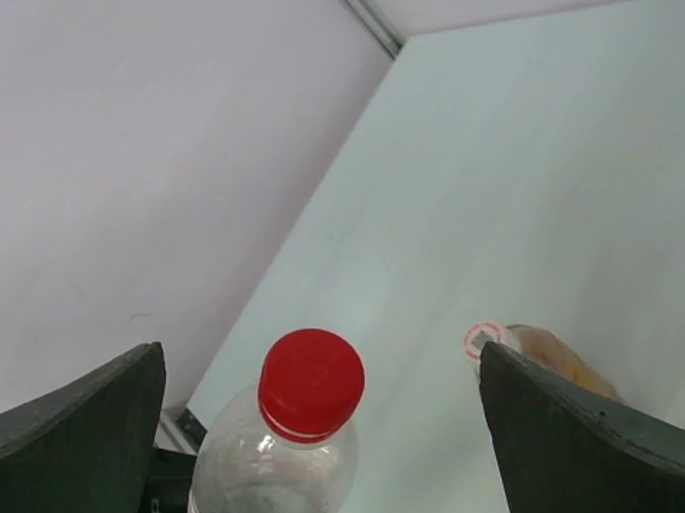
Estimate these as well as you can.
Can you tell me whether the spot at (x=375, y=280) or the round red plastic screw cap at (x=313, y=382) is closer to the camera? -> round red plastic screw cap at (x=313, y=382)
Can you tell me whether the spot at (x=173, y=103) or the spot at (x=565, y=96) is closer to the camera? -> spot at (x=565, y=96)
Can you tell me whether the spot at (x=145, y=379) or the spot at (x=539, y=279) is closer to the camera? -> spot at (x=145, y=379)
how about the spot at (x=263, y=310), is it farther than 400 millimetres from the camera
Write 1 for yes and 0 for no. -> 1
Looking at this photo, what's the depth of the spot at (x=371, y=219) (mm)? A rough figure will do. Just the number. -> 767
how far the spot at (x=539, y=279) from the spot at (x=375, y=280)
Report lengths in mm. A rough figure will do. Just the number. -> 216
